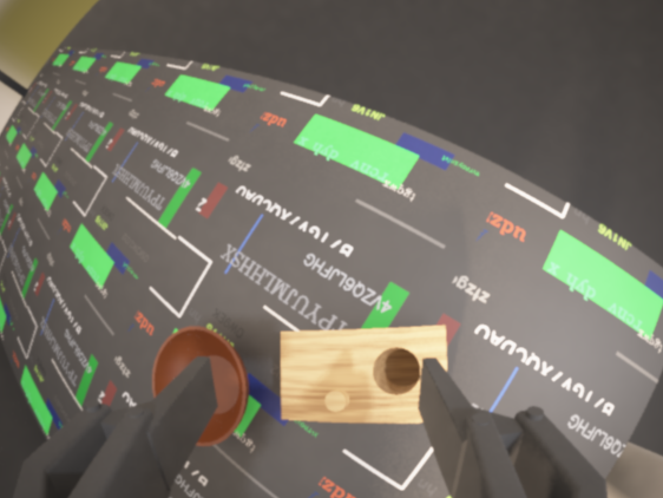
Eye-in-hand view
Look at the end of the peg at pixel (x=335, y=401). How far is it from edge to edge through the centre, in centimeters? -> 1.3 cm.
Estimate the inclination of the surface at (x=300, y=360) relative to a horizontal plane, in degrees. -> 0 deg.
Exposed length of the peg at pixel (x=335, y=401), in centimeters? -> 1.0 cm.
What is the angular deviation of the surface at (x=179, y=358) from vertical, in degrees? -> 38 deg.
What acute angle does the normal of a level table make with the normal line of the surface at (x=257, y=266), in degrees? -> 0 deg.
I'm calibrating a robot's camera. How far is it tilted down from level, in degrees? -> 67 deg.
